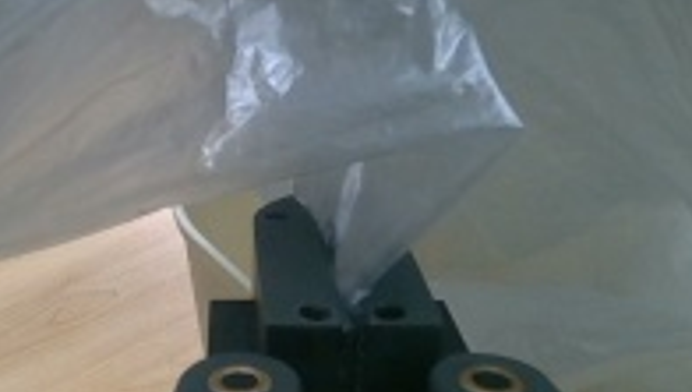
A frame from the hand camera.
Along the camera's viewing axis, the point at [333, 245] is 3.9 inches out.
From the viewpoint of this photo, the point at [372, 121] is 4.1 inches away.
In camera coordinates, the point at [160, 305] has a depth of 12.8 inches.
